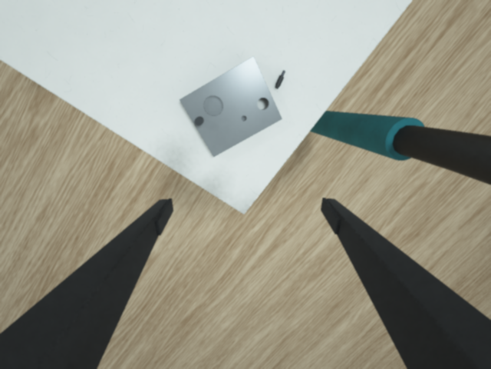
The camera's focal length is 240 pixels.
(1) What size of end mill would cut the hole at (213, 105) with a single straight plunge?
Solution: 0.04 meters.
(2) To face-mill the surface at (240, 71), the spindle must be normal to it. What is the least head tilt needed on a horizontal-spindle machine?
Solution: 90°.
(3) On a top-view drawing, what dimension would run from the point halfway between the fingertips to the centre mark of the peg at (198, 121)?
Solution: 0.06 meters.
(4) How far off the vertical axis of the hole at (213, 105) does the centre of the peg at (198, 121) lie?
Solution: 0.04 meters.
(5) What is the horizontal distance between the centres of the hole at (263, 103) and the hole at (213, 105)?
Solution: 0.09 meters.
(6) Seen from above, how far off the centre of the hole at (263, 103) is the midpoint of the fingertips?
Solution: 0.08 meters.
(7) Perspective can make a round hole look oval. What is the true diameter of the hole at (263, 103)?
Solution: 0.02 meters.
